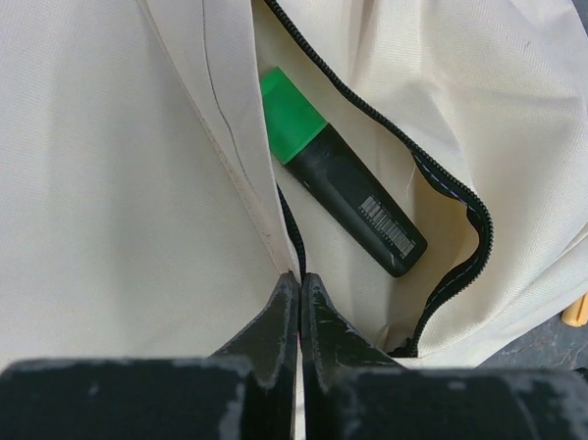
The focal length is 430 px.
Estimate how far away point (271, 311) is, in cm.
10.5
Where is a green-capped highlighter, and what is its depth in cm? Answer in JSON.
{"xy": [310, 149], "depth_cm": 16.3}
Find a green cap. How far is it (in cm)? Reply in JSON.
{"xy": [295, 122], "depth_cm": 16.0}
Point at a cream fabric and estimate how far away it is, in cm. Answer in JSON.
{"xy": [87, 241], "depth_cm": 16.8}
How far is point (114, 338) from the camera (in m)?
0.18
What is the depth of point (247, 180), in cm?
15.8
